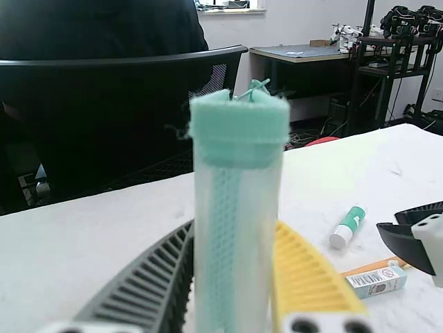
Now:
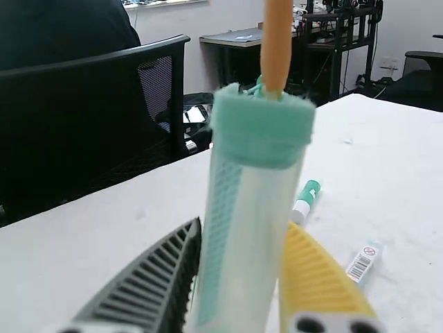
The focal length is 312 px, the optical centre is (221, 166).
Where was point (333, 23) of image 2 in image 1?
[389, 48]
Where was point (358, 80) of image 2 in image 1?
[407, 109]
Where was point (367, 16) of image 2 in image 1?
[426, 45]
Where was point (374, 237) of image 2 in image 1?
[419, 276]
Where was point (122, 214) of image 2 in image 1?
[162, 210]
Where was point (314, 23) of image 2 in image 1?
[368, 47]
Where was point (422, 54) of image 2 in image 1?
out of view
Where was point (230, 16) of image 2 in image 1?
[283, 30]
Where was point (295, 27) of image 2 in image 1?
[348, 48]
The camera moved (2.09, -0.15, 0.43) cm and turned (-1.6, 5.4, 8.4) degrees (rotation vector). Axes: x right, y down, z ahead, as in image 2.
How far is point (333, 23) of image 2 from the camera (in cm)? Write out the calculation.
Match in image 1: (389, 48)
Lens distortion: small
Without the rotation = (389, 48) rotated by (1.6, -5.4, -8.4) degrees = (336, 23)
Disparity in x = 336 − 333 = 3 px, too small to triangulate
Depth by eye ≈ 220.5 cm
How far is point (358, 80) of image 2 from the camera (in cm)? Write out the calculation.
Match in image 1: (407, 109)
Lens distortion: small
Without the rotation = (407, 109) rotated by (1.6, -5.4, -8.4) degrees = (360, 80)
Disparity in x = 360 − 358 = 2 px, too small to triangulate
Depth by eye ≈ 301.3 cm
